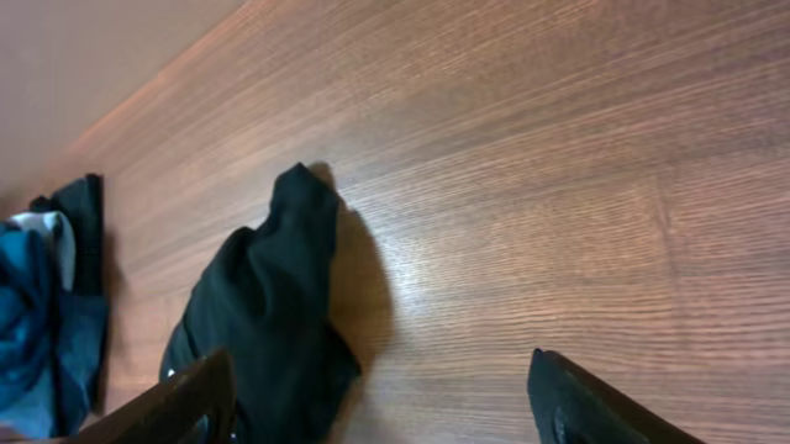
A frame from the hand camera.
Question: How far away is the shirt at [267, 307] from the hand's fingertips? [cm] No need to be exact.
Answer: 20 centimeters

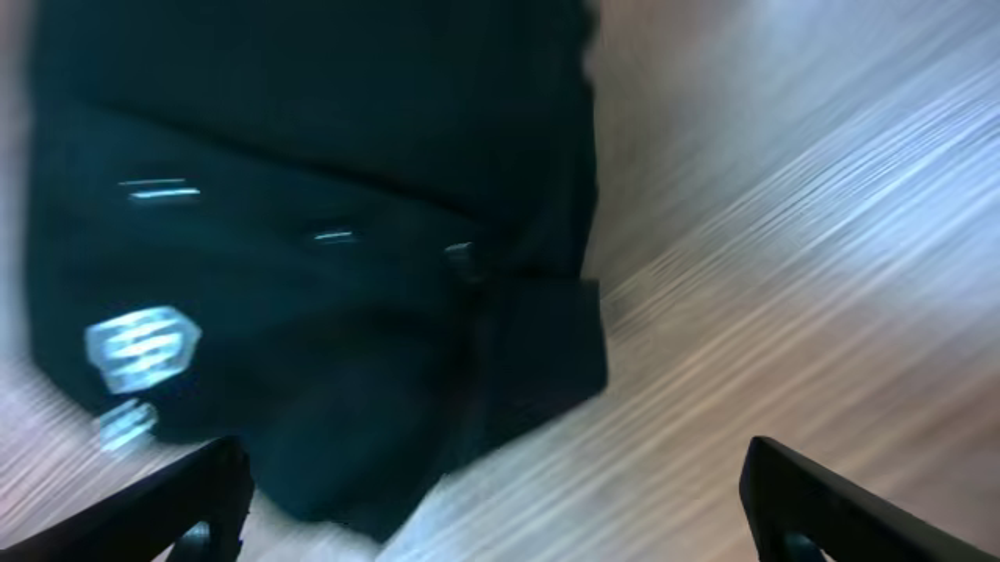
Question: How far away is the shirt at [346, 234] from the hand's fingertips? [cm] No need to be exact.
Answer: 12 centimeters

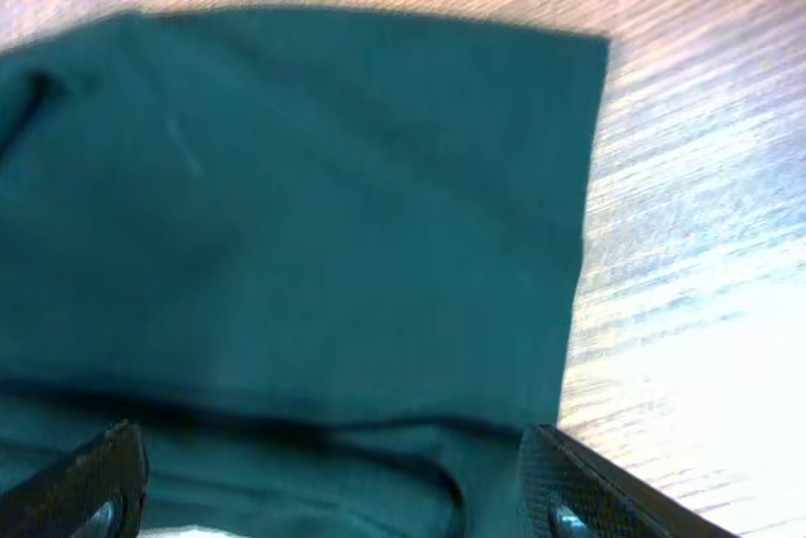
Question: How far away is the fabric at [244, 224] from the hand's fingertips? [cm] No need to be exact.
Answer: 16 centimeters

